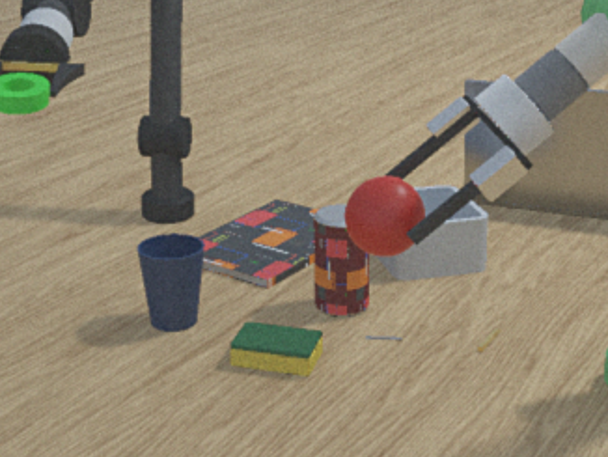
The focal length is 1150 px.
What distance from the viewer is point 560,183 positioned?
1.70 metres

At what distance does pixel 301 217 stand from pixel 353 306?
1.007 feet

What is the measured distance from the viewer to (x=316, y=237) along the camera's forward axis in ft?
4.54

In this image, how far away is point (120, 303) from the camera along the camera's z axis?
56.76 inches

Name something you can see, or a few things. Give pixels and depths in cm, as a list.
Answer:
- can (338,265): 137.6 cm
- book (262,245): 158.1 cm
- cup (172,278): 133.4 cm

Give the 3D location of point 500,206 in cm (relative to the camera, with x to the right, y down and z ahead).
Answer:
(29.3, -3.5, 174.7)

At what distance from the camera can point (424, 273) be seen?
4.941 feet

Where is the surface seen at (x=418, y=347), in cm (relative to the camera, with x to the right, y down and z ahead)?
(12.8, 13.3, 133.4)

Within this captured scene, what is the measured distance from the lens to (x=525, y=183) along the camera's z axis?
1.72 meters

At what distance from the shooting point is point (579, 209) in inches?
67.09

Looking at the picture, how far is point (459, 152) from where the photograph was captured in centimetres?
199.6

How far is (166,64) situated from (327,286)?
446 millimetres

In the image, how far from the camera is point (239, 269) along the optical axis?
1.51 metres
